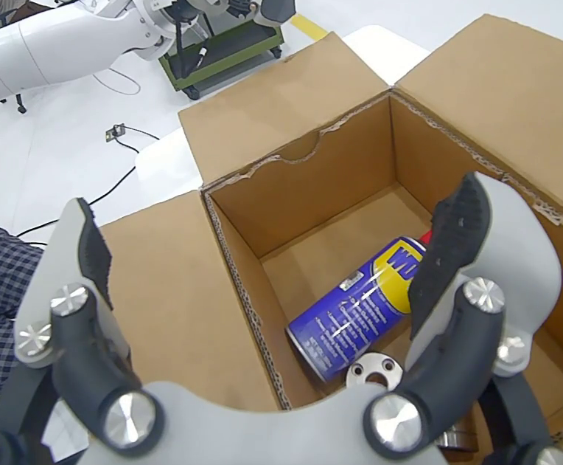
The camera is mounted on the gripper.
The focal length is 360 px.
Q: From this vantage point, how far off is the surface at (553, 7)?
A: 149.2 centimetres.
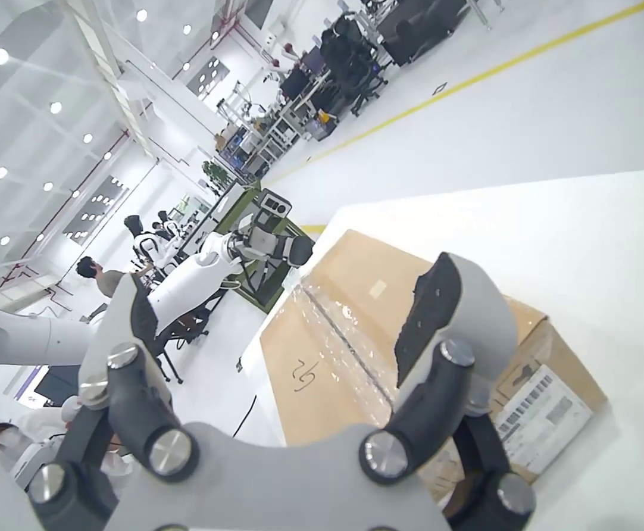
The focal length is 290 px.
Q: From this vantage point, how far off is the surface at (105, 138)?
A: 517.4 centimetres.
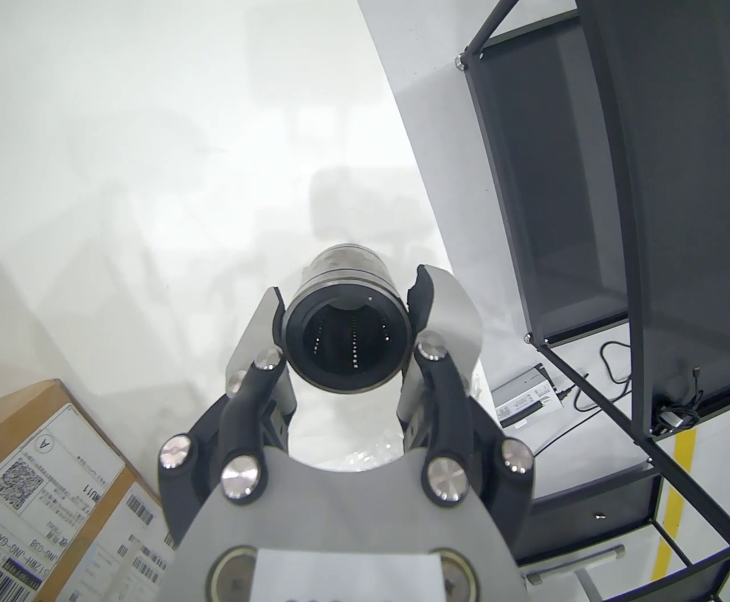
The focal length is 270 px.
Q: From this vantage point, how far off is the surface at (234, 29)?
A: 12.4 centimetres.
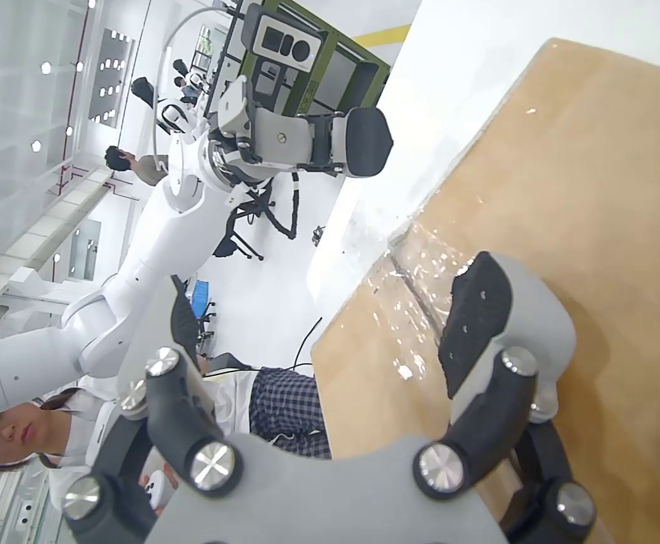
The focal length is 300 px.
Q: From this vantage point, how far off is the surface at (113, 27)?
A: 456.3 centimetres.
